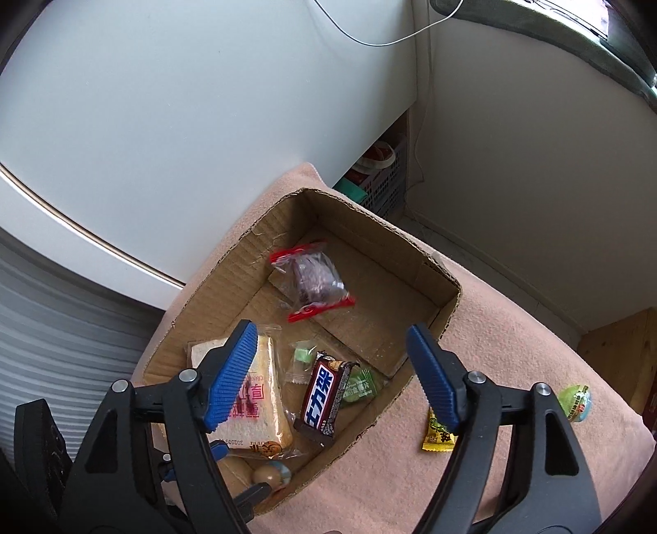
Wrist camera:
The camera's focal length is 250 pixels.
* **measured distance the surface at [438, 425] to the surface at [493, 132] (mm):** 567
* **the surface at [298, 390] → the surface at [180, 410] length (mm):** 162
* **the surface at [438, 425] depth value (mm):** 163
* **the surface at [298, 390] depth from viewpoint (mm):** 199
* **the surface at [343, 212] depth value (mm):** 211
* **the surface at [221, 353] distance from lens (mm):** 86
* **the surface at [180, 410] distance from lens (mm):** 54
